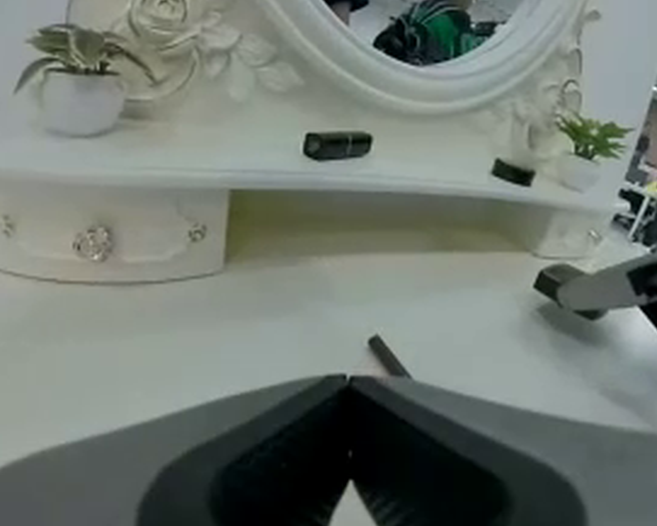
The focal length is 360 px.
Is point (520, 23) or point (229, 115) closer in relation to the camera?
point (229, 115)

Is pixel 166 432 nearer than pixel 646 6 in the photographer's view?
Yes

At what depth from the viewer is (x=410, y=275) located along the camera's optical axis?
1.127 feet

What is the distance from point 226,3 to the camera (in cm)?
26.1

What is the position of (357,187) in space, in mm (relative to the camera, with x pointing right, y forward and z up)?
(22, 275, 57)

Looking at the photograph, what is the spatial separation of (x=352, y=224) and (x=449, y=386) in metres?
0.229

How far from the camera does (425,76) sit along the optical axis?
350mm

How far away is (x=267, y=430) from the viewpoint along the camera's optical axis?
81mm

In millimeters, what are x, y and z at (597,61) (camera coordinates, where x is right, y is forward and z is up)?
(425, 435, 299)

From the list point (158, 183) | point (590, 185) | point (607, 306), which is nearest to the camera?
point (158, 183)

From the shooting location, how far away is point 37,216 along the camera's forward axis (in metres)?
0.198

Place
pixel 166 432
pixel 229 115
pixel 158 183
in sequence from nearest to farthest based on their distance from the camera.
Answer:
pixel 166 432 → pixel 158 183 → pixel 229 115

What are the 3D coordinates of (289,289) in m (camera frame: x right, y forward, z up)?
(-0.030, 0.285, -0.021)

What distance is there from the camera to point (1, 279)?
0.209 metres

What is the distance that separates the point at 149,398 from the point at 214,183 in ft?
0.426

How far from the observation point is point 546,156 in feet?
1.533

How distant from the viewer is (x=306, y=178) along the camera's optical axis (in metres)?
0.253

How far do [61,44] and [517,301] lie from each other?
42.8cm

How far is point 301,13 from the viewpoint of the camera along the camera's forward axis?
0.276 m

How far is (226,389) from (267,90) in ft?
0.857

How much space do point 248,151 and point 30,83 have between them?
0.162m

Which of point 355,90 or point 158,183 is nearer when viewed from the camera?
point 158,183

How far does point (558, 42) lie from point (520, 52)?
3.18 inches
